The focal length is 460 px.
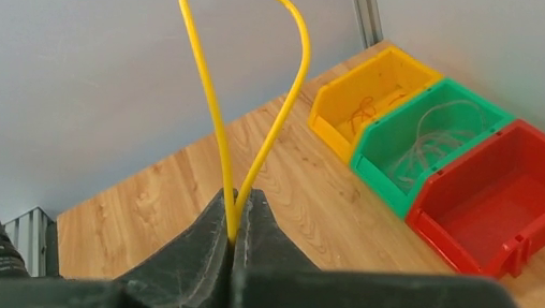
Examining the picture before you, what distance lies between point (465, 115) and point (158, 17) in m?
0.493

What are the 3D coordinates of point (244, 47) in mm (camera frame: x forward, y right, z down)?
(830, -52, -192)

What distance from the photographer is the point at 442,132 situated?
67.2 cm

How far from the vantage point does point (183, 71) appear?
0.812 metres

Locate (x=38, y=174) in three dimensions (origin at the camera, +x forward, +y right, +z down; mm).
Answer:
(823, -429, 37)

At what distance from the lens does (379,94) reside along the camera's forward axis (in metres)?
0.768

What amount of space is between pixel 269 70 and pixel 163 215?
13.23 inches

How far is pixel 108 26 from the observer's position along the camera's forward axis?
71.8 cm

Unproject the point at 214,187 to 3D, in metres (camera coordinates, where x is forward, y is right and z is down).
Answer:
(0.765, -0.098, 0.055)

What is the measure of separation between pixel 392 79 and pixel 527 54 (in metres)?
0.232

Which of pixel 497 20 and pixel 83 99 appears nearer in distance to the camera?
pixel 497 20

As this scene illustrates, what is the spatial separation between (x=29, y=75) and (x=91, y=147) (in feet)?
0.560

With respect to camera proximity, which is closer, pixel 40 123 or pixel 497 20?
pixel 497 20

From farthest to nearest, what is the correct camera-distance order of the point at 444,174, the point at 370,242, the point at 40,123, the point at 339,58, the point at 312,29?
the point at 339,58
the point at 312,29
the point at 40,123
the point at 370,242
the point at 444,174

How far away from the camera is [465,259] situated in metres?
0.510

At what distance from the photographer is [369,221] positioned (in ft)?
2.066

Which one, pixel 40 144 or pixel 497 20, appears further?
pixel 40 144

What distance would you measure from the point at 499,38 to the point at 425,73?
0.398 feet

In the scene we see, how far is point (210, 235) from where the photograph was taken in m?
0.101

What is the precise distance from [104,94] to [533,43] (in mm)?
641

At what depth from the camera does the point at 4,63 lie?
2.266 feet

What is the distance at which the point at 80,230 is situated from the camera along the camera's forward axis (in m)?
0.791

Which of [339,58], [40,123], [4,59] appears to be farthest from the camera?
[339,58]
